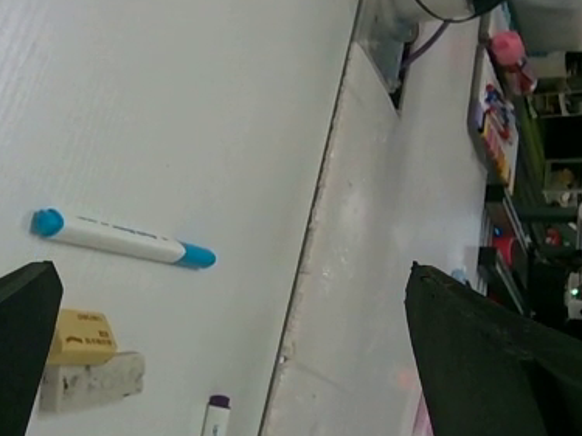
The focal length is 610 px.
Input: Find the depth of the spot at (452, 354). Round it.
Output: About 0.12 meters.
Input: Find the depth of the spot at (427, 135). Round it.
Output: About 0.72 meters.
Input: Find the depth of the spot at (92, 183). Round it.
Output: About 0.29 meters.
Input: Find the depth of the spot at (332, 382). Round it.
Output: About 0.51 meters.
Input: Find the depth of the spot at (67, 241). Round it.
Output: About 0.27 meters.
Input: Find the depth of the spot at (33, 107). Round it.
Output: About 0.26 meters.
